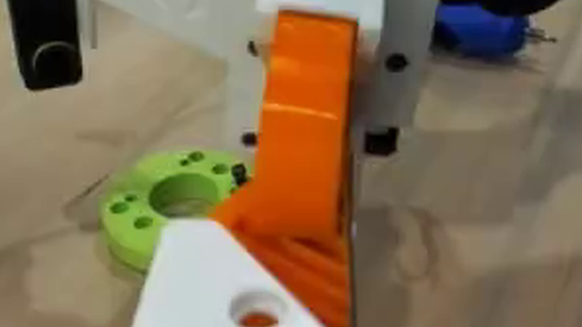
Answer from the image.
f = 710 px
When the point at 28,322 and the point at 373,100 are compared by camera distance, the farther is the point at 28,322.
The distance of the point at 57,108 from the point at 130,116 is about 53 mm.
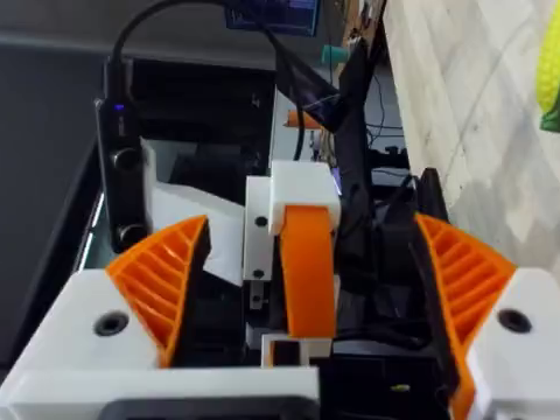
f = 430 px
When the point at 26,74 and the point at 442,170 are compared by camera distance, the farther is the point at 26,74.
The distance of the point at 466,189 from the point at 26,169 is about 2991 mm.
